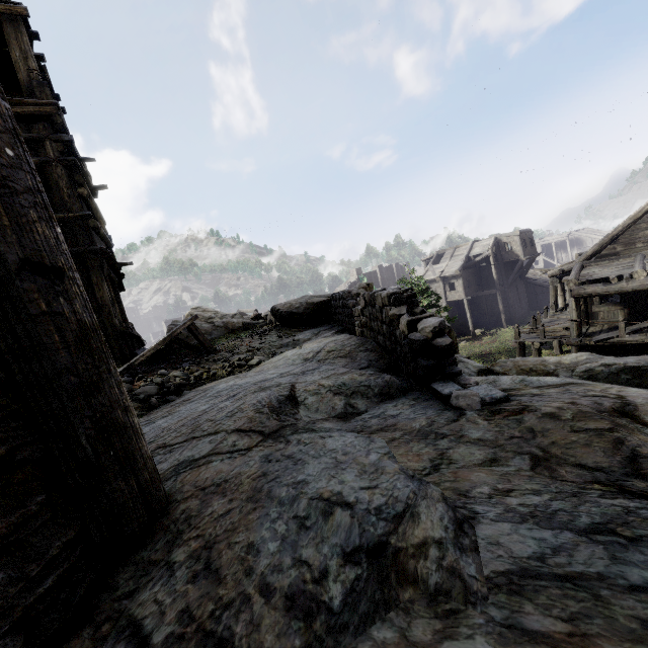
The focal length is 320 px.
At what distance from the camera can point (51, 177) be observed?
764 cm

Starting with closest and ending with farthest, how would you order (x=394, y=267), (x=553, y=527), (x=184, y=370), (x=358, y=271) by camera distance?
1. (x=553, y=527)
2. (x=184, y=370)
3. (x=358, y=271)
4. (x=394, y=267)

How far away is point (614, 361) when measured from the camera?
9.64 meters

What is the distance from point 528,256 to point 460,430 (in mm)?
39718

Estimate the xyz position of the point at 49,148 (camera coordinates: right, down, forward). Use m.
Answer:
(-6.48, -4.14, 7.63)

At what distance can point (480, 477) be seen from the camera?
1243mm

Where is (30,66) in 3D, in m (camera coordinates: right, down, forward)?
(-7.09, -6.24, 7.84)

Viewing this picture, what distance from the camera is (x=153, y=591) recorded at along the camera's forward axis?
1020 mm

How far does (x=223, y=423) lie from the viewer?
2.33 metres

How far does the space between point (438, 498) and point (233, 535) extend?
2.48ft

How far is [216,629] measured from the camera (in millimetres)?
856

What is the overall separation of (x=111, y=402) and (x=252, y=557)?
2.65 feet

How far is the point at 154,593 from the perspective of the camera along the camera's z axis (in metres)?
1.01

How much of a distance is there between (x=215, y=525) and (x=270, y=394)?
4.69 ft

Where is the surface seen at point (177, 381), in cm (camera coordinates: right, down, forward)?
(-207, 81, 459)

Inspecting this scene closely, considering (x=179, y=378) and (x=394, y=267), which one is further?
(x=394, y=267)

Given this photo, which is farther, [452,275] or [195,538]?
[452,275]

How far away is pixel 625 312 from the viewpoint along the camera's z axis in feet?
49.8

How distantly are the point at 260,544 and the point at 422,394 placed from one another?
1.59m

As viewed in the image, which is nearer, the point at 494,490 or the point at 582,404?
the point at 494,490

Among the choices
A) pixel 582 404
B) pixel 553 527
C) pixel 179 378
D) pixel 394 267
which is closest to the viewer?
pixel 553 527

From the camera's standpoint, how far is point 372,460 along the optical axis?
1492mm

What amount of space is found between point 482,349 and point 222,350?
2638 cm
